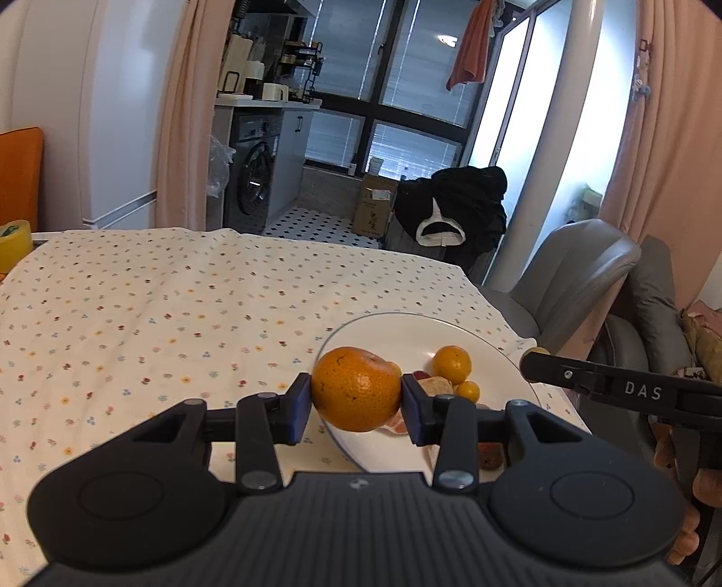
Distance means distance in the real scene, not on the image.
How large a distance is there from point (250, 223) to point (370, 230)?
0.952 meters

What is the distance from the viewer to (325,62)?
2271 millimetres

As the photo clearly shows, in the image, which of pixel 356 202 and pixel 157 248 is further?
pixel 356 202

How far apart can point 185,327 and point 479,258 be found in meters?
1.211

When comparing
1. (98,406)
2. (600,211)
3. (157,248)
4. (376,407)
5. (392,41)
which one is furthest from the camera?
(392,41)

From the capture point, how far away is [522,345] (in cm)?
38.5

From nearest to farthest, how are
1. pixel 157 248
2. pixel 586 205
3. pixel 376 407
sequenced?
pixel 376 407, pixel 157 248, pixel 586 205

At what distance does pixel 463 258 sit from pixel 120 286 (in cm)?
111.8

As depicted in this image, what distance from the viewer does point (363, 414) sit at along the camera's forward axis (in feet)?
0.403

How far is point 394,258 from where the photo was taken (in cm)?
55.2

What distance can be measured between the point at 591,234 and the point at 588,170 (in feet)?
1.023

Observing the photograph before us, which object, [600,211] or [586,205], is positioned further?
[586,205]

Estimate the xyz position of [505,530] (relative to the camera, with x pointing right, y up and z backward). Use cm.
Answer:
(2.5, -3.9, -4.4)

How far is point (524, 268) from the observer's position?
122.0 centimetres

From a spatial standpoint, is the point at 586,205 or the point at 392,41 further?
the point at 392,41

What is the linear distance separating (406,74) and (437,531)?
2.881m

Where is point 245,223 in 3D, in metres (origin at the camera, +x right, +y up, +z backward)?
(-0.658, 0.458, -1.834)

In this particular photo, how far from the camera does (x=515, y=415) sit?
0.278 feet

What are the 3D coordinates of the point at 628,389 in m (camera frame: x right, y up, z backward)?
(0.125, -0.040, -0.114)

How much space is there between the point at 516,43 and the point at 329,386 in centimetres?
240.5

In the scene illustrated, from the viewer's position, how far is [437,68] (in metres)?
2.148

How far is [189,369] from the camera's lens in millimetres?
263

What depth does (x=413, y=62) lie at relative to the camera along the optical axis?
2156 mm
